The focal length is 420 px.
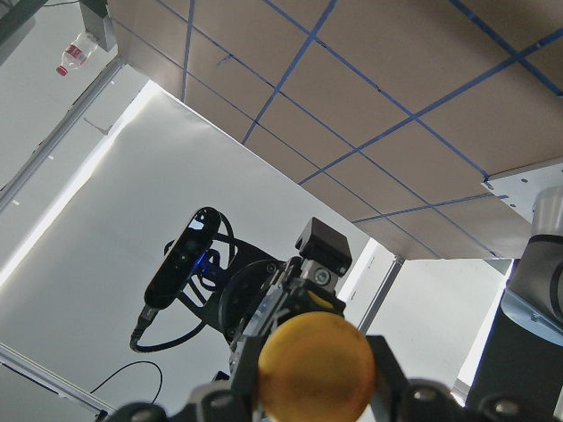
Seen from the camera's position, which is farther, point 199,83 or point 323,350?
point 199,83

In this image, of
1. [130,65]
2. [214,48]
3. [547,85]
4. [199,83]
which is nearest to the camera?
[547,85]

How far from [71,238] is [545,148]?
236.0 centimetres

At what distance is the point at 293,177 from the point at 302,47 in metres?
0.668

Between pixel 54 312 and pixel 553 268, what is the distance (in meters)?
2.431

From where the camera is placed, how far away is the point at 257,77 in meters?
0.970

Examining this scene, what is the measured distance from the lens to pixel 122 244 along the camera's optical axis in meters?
2.422

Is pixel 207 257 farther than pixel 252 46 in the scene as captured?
No

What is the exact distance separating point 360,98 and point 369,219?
2.015 ft

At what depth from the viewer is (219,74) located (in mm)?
1063

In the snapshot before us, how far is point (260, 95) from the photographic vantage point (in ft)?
3.425

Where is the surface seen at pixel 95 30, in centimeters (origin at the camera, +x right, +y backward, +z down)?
(-57.7, -128.8, -56.0)

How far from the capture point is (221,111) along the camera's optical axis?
1277mm

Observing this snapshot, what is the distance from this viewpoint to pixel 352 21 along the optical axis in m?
0.654

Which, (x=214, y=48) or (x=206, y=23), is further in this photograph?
(x=214, y=48)

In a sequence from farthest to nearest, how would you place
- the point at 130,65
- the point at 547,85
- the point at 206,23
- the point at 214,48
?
the point at 130,65, the point at 214,48, the point at 206,23, the point at 547,85

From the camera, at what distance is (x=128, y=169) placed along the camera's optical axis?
2.468 m

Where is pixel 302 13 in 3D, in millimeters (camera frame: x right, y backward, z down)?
(36, -701, -333)

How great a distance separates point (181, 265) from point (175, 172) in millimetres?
2308

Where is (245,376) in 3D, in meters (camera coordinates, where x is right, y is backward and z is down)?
(-0.010, -0.122, 0.048)

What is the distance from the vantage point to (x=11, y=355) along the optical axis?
4.029ft

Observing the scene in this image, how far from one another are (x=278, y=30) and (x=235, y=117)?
49.9 cm

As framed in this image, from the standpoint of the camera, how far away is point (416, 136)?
0.823 metres
